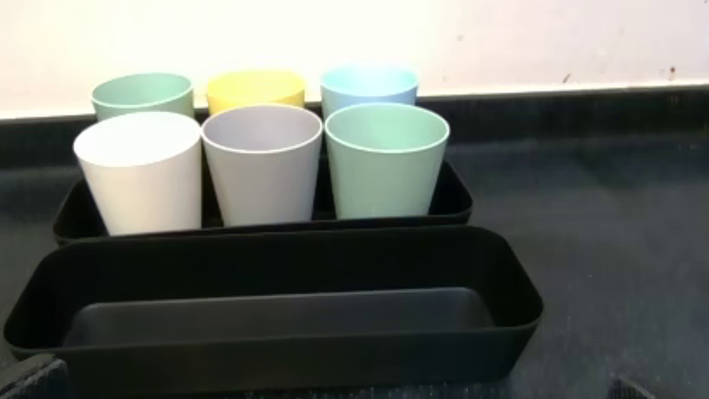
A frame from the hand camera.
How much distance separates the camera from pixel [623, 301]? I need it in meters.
0.357 metres
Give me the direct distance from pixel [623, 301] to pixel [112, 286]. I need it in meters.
0.316 metres
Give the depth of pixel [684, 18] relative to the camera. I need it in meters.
0.532 metres
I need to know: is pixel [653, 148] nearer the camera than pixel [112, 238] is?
no
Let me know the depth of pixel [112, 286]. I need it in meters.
0.328 metres
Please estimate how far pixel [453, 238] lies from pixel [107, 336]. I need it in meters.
0.213 metres
